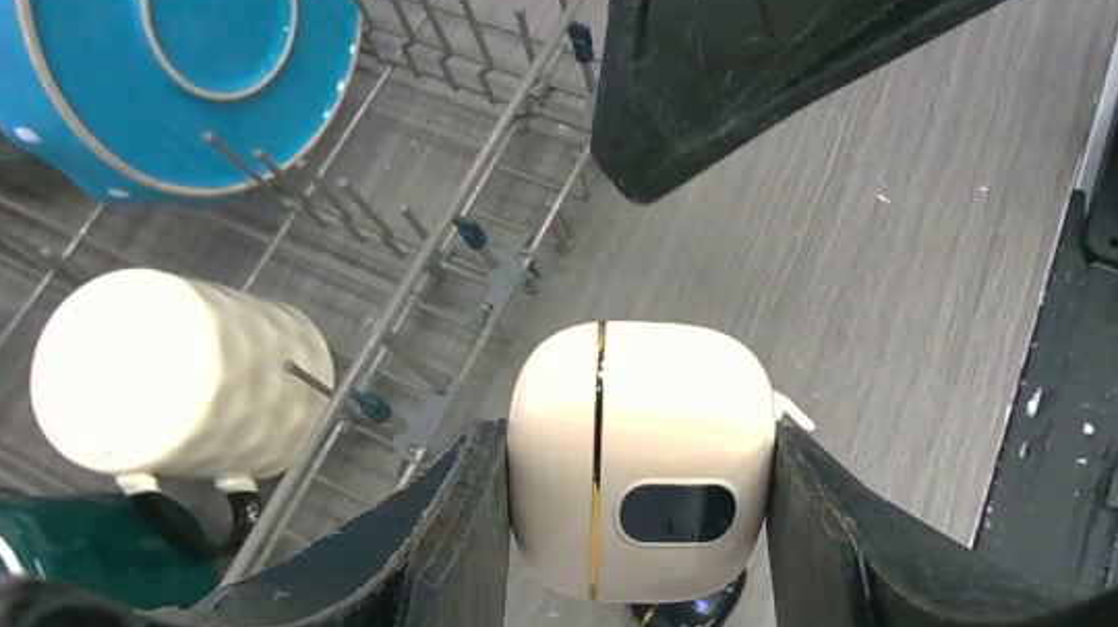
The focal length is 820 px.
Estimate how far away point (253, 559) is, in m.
0.254
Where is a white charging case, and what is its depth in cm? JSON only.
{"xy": [638, 460], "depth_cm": 12.5}
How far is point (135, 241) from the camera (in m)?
0.461
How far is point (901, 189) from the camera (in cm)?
45.9
